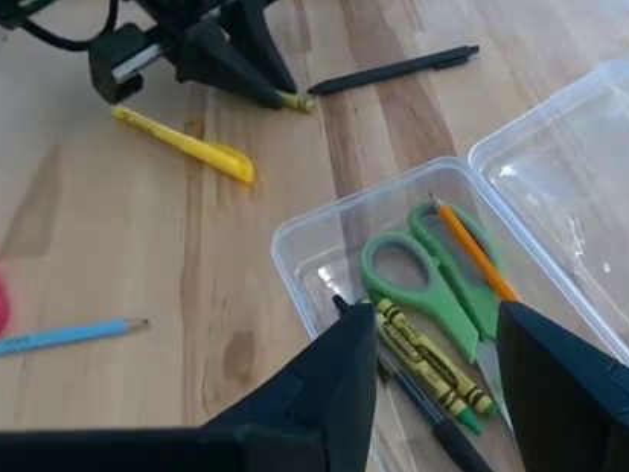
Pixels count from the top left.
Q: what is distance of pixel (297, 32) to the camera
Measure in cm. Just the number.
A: 44.4
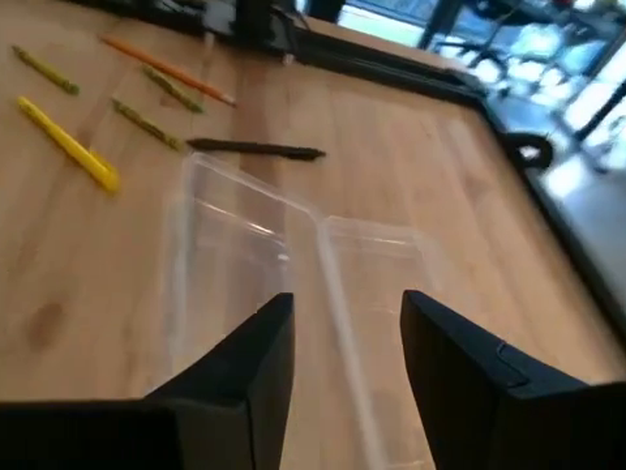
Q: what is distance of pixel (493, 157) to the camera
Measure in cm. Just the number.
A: 59.0
